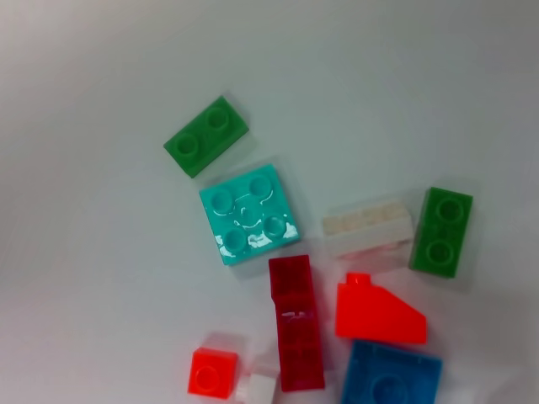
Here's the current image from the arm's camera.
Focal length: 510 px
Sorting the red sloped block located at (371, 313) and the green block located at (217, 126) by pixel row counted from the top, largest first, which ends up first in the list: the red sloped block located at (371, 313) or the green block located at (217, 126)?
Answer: the red sloped block
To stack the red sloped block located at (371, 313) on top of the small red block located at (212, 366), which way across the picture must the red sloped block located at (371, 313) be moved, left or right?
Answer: left
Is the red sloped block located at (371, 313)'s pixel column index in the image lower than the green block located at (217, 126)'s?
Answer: no
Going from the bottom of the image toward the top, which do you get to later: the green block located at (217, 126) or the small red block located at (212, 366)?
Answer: the green block
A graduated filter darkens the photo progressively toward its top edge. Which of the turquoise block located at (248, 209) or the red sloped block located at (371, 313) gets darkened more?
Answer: the turquoise block
